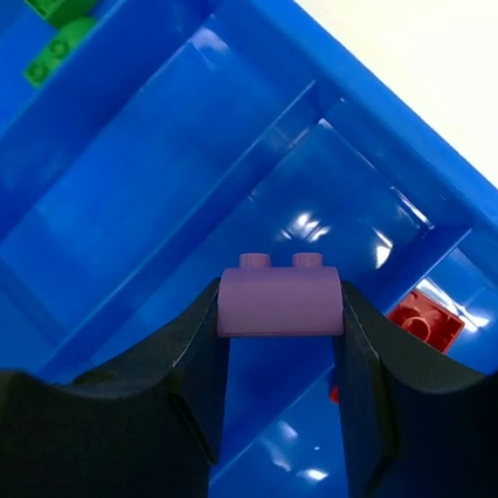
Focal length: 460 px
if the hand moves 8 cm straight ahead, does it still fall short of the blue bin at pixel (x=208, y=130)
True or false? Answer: True
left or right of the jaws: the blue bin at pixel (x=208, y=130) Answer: left
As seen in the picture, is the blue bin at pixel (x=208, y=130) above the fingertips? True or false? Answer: True
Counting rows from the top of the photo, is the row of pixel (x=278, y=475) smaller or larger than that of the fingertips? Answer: Larger
